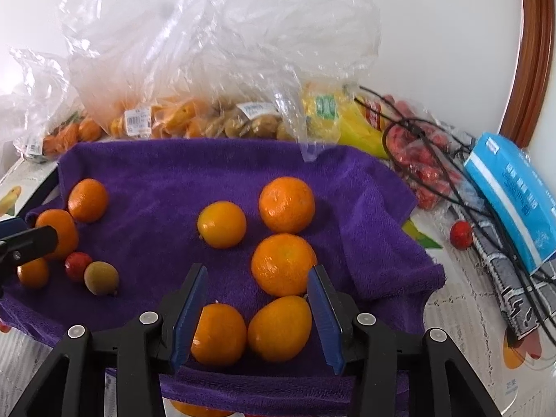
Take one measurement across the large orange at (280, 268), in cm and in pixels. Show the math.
Real size ≈ 4.0 cm
Edges: (270, 295), (294, 235)
Size in the image = √((294 − 270)² + (295 − 235)²) = 65 px
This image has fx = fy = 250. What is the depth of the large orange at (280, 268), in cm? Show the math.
Distance = focal length × real size / size in the image = 250 × 4.0 / 65 = 15.4 cm
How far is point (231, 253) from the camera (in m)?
0.18
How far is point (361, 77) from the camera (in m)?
0.19
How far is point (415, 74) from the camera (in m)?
0.31
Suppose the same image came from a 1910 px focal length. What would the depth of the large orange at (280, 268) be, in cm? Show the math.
Distance = focal length × real size / size in the image = 1910 × 4.0 / 65 = 117.5 cm
